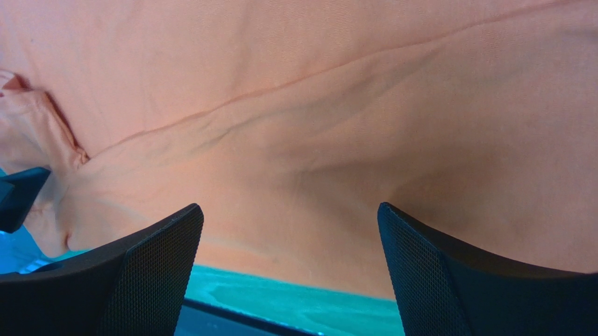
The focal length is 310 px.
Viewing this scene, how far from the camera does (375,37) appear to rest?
0.130m

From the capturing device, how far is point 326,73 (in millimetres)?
146

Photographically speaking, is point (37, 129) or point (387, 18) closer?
point (387, 18)

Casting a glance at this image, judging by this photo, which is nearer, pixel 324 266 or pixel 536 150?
pixel 536 150

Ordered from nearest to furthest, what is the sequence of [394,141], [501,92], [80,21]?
[501,92], [394,141], [80,21]

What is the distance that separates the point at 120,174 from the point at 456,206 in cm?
27.5

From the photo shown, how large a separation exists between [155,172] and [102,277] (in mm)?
193

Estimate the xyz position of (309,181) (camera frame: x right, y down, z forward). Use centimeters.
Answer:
(0.6, 0.7, 17.9)

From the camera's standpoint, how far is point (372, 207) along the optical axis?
16.5 centimetres

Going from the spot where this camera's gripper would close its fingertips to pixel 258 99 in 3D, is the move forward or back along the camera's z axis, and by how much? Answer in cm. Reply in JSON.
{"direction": "forward", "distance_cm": 2.3}

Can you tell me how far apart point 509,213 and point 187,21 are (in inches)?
7.60

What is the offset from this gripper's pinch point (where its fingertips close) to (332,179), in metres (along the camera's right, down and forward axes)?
(0.023, -0.015, 0.021)

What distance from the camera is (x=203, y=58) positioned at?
0.590 ft

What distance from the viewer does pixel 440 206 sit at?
5.75 inches

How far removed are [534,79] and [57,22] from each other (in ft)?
1.022

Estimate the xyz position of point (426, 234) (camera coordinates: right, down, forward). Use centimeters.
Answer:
(4.2, 2.1, 9.9)

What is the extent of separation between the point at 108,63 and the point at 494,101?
249 mm

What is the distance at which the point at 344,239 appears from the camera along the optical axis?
0.600 feet

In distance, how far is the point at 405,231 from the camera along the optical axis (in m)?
0.111

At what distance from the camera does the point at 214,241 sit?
25.1 centimetres

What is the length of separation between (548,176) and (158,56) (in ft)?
0.719

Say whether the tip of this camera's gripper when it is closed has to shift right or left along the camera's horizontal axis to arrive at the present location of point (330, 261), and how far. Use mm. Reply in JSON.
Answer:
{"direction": "right", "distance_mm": 25}

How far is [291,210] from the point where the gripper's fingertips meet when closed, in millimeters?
46

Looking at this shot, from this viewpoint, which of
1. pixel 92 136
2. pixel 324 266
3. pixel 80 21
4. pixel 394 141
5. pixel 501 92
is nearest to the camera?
pixel 501 92

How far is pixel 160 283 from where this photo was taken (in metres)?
0.104

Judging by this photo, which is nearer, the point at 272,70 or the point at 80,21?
the point at 272,70

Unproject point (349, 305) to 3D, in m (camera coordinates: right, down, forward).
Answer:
(0.034, 0.093, 0.206)
